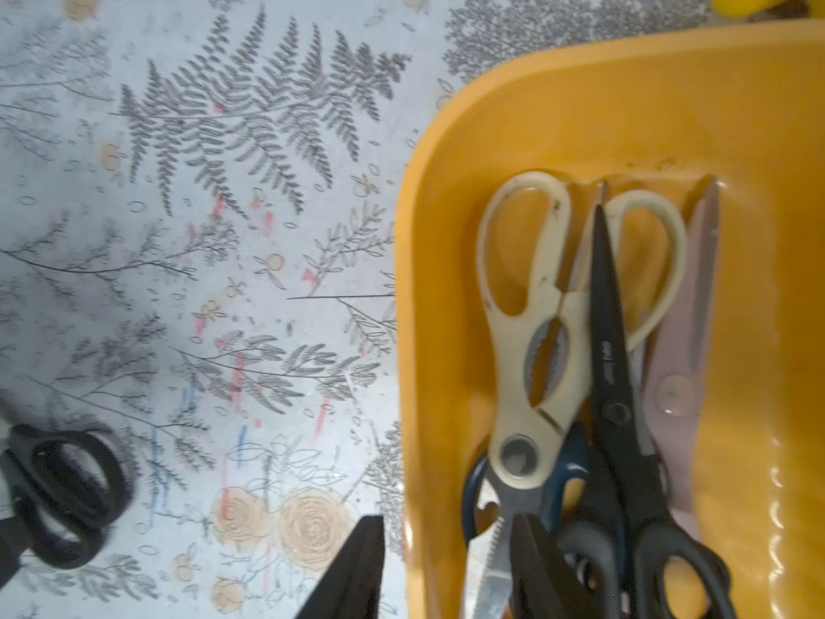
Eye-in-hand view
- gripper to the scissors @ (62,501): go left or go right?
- left
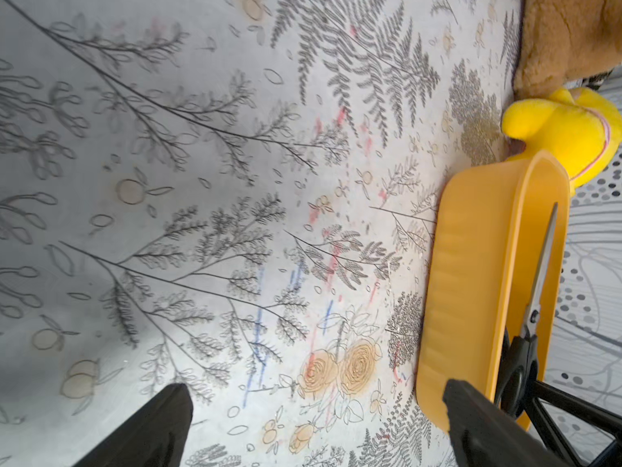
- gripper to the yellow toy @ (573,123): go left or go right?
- right
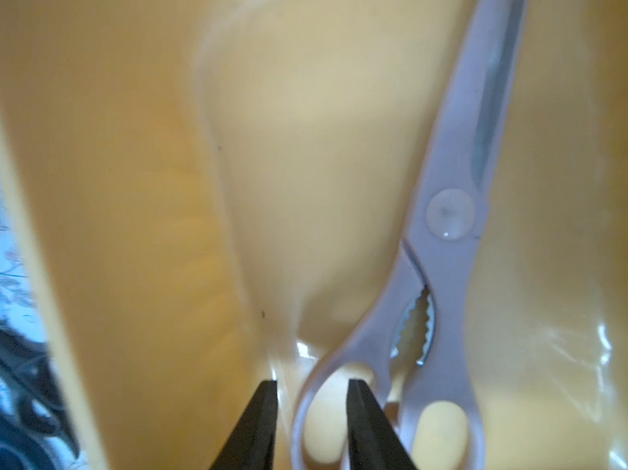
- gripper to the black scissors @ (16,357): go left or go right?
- left
